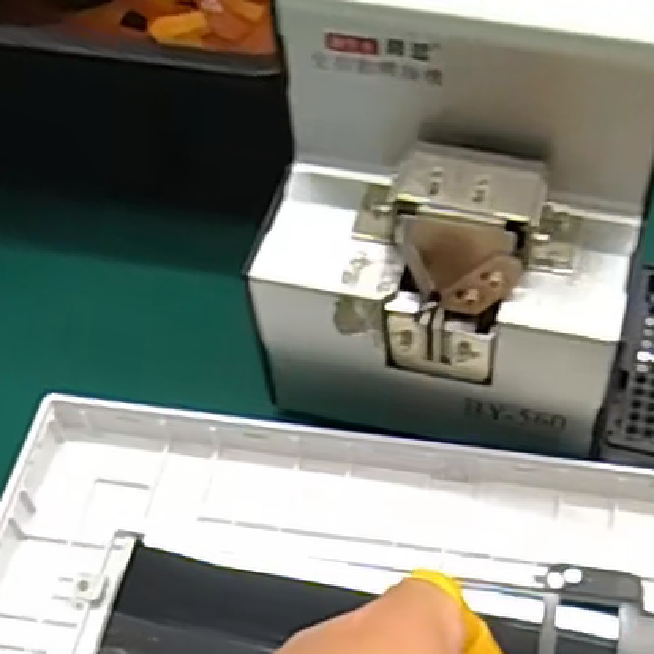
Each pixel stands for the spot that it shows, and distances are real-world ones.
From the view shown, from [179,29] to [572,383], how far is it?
1.013 feet

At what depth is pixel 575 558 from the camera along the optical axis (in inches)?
13.55

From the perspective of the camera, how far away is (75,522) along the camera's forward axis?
367 mm

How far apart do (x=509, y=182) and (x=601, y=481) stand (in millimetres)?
109

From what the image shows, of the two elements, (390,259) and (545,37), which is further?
(390,259)

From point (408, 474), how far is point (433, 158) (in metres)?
0.109

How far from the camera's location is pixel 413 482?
365 mm

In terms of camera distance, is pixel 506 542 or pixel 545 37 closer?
pixel 545 37

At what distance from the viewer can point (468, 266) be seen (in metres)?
0.329

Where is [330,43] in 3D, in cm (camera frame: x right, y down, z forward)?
(0.2, -8.5, 33.7)

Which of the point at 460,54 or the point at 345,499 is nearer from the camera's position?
the point at 460,54

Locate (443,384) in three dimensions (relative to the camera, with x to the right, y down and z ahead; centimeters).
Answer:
(4.1, 2.0, 36.0)

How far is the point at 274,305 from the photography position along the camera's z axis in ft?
1.159

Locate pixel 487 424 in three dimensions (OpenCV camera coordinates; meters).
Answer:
(0.058, 0.035, 0.367)

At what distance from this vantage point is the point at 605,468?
1.169 ft

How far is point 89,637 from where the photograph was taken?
0.338 m

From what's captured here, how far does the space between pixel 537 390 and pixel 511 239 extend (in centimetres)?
5.6

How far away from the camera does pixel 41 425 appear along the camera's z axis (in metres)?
0.381

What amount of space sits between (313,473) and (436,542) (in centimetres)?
5.3

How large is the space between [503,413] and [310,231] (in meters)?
0.092

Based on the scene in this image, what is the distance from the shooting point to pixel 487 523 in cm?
35.4
